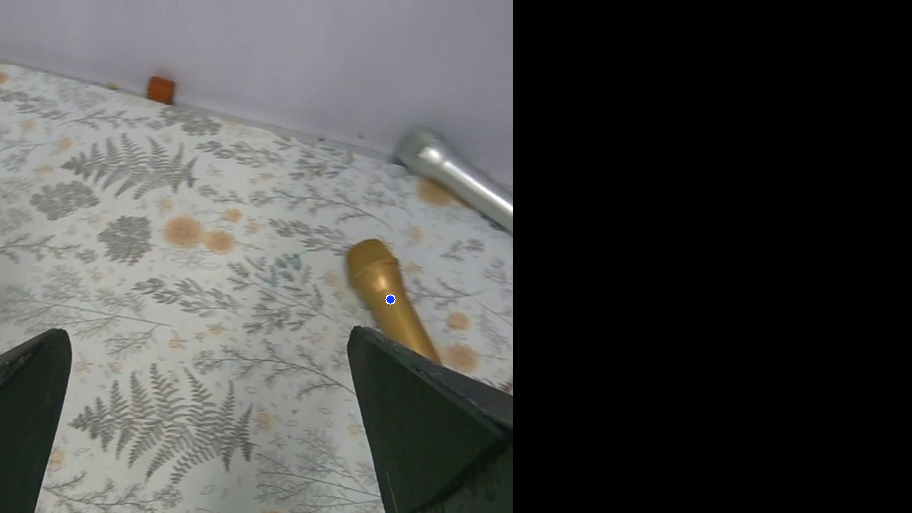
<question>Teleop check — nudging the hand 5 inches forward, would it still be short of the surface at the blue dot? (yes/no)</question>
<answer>yes</answer>
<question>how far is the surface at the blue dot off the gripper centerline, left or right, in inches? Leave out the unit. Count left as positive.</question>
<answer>-6.5</answer>
